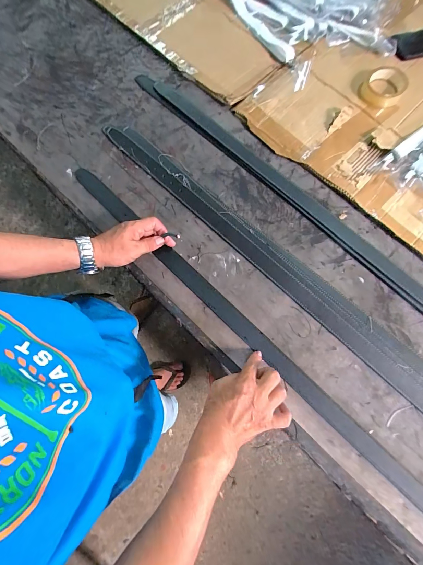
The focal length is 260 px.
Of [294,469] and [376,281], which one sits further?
[294,469]

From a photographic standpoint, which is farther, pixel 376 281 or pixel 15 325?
pixel 376 281

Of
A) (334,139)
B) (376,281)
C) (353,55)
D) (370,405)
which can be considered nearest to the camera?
(370,405)

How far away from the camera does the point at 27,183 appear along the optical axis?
142.9 cm

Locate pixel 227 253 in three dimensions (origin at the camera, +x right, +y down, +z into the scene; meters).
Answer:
(0.030, -0.056, 0.513)

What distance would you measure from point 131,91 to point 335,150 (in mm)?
483

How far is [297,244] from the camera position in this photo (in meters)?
0.522

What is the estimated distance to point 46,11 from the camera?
0.648 metres

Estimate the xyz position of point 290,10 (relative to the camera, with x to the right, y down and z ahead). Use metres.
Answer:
(0.193, -0.659, 0.639)

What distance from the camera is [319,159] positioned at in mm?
562

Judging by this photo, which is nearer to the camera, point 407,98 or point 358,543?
point 407,98

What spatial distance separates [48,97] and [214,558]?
1.579 metres

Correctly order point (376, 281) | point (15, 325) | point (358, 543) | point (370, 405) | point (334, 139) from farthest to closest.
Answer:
point (358, 543) > point (334, 139) > point (376, 281) > point (370, 405) > point (15, 325)

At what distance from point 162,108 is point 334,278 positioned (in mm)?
537

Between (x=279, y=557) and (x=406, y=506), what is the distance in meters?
0.944

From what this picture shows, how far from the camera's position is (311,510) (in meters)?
1.048

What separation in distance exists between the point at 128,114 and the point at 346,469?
0.804m

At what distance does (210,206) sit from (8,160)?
1525 mm

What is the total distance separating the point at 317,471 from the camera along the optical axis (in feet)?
3.537

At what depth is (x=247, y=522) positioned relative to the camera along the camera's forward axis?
1.038m

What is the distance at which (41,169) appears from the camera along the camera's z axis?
0.549 meters

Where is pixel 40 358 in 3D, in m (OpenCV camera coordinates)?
(-0.166, 0.074, 0.256)

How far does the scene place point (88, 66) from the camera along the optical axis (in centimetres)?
62.0
